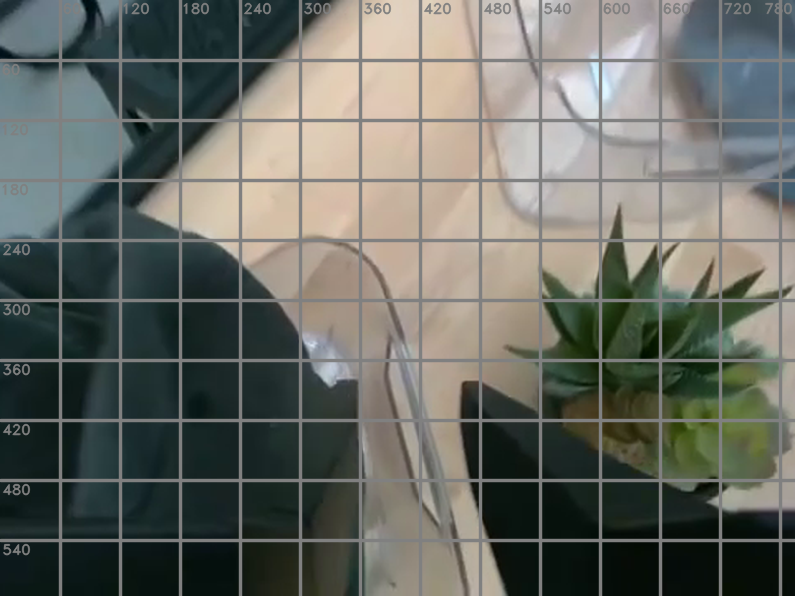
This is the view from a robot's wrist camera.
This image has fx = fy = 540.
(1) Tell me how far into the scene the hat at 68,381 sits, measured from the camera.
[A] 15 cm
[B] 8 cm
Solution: A
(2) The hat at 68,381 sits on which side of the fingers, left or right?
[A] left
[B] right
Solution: A
